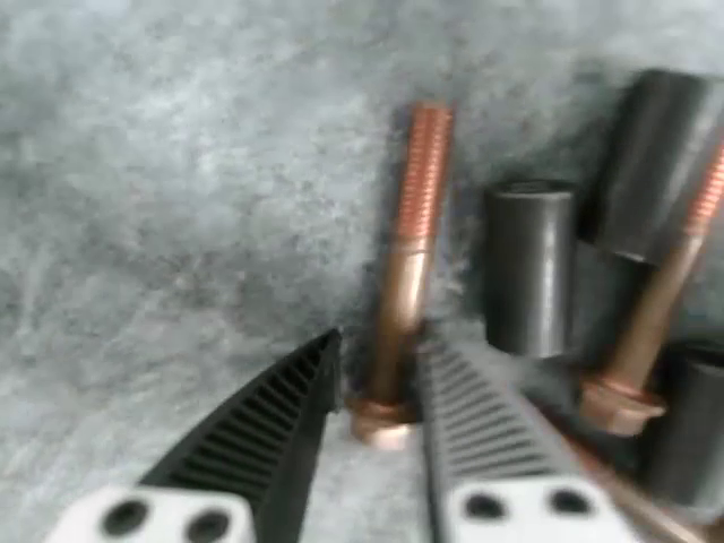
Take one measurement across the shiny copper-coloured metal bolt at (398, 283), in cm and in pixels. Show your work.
True size ≈ 8.1 cm
Opposite edges: (375, 444), (425, 103)
Size in the image = √((425 - 375)² + (444 - 103)²) = 345 px
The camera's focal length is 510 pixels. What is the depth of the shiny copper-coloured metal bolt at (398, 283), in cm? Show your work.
Distance from the camera = focal length × true size / size in the image = 510 × 8.1 / 345 = 12.0 cm
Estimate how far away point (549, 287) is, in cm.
11.1
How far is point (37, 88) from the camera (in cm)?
10.8
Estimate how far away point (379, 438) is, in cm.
12.7
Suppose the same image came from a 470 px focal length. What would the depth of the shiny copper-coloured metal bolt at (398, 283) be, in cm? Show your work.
Distance from the camera = focal length × true size / size in the image = 470 × 8.1 / 345 = 11.0 cm
